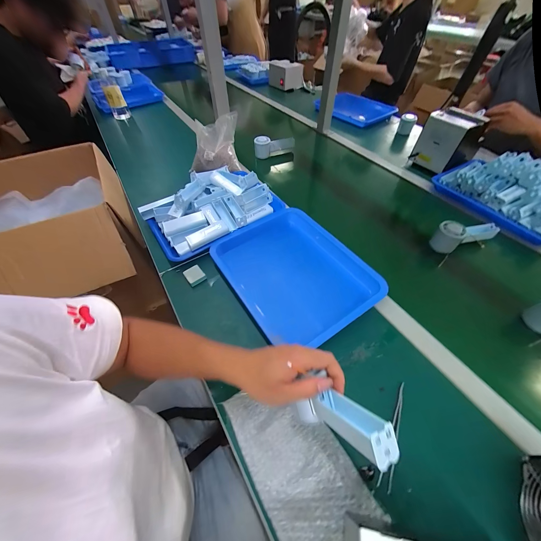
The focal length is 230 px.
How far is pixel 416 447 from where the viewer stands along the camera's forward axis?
35.7 centimetres

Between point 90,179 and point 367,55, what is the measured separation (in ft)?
7.285

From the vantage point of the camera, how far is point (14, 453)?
172 millimetres

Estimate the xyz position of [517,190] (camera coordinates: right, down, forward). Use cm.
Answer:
(66.5, -21.5, 63.2)

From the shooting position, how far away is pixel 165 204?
2.127 ft

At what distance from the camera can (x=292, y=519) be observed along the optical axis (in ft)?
0.984

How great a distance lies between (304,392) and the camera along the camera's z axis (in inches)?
10.83

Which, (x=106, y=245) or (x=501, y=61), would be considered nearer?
(x=106, y=245)

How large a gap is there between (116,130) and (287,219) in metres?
1.469

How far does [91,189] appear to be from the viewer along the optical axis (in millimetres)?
759

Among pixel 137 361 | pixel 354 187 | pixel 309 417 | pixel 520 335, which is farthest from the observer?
pixel 354 187

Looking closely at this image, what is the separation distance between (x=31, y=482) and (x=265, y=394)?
0.663 ft

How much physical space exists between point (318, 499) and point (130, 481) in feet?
0.761

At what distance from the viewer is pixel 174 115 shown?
1.339 metres

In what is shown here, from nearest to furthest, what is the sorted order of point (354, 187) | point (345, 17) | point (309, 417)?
point (309, 417) < point (345, 17) < point (354, 187)

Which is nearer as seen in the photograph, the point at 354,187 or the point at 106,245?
the point at 106,245

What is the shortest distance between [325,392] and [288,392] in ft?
0.171

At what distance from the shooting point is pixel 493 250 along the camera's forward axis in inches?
25.37

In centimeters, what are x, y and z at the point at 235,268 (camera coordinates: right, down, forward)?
(-8.7, -0.5, 57.9)

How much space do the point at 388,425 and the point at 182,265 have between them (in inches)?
19.85

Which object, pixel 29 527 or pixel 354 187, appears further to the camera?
pixel 354 187

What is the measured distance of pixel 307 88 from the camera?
151.0 cm

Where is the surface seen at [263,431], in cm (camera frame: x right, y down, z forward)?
(-1.1, 24.6, 35.8)
